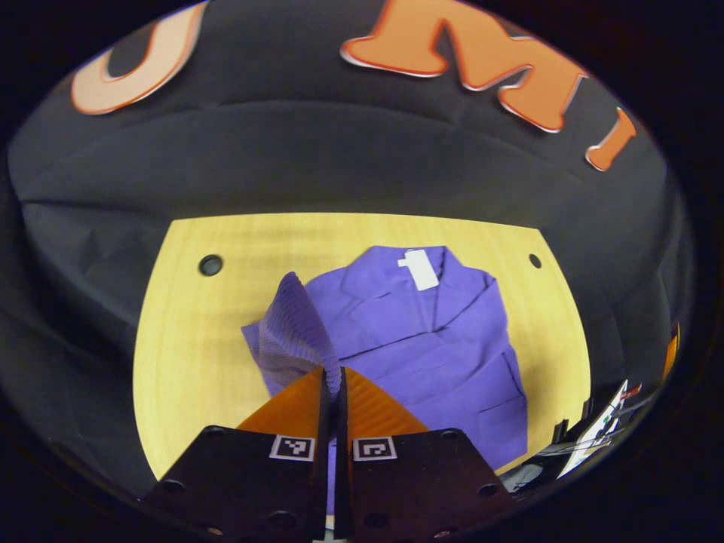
**Question:** the spot at (488, 283) or the purple garment at pixel (430, 340) nearer to camera
**Answer:** The purple garment at pixel (430, 340)

**Question:** i need the depth for the spot at (320, 383)
Use m.
**Answer:** 0.113 meters

**Question:** Could you tell me how far apart the wooden table at pixel (188, 354) and the spot at (291, 415) really are (m)?
**Answer:** 0.363 meters

